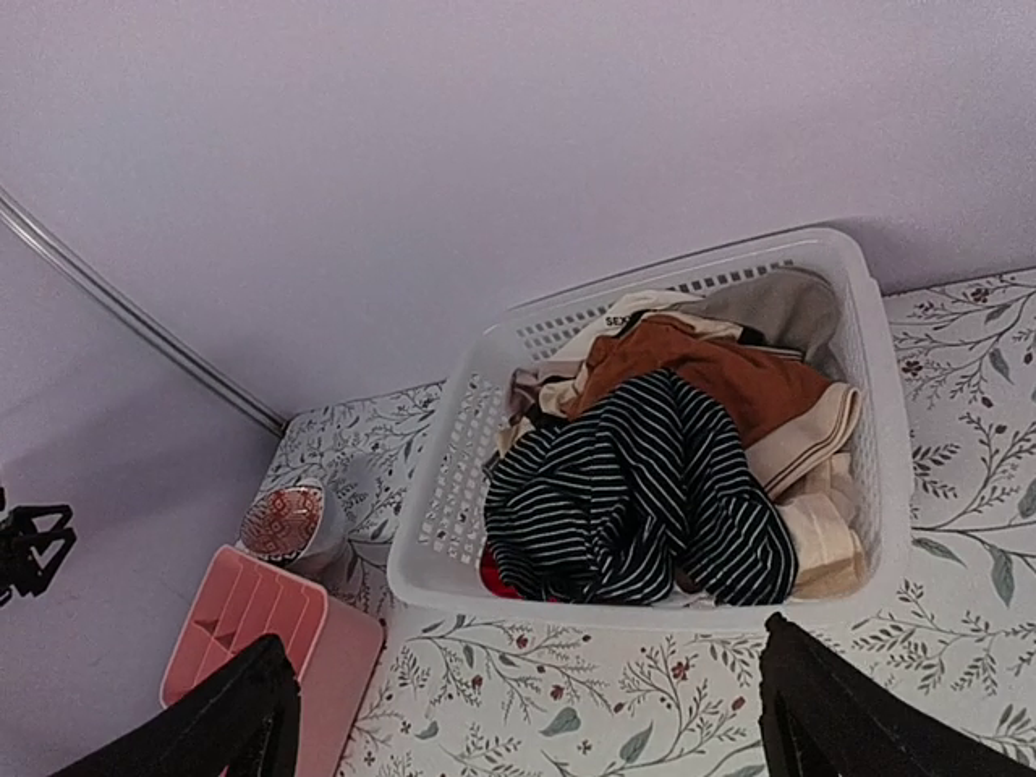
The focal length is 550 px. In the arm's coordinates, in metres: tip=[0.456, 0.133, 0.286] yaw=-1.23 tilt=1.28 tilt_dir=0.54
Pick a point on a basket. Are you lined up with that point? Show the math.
Basket: at (445, 486)
Spot straight below the gripper: (786, 739)
Error right in the image ≈ -0.201 m
Error up in the image ≈ 0.223 m
Image right, in the arm's axes = (cos(yaw), sin(yaw)) = (cos(-1.23), sin(-1.23)) = (0.334, -0.942)
Image up, in the arm's axes = (-sin(yaw), cos(yaw)) = (0.942, 0.334)
Move = error right × image right + error up × image up = -0.201 × (0.334, -0.942) + 0.223 × (0.942, 0.334) = (0.143, 0.264) m
Target = tip + move = (0.456, 0.133) + (0.143, 0.264) = (0.599, 0.397) m
Distance to move = √(0.143² + 0.264²) = 0.300 m
Lined up (within 0.02 m)? 0.300 ≥ 0.02, so no
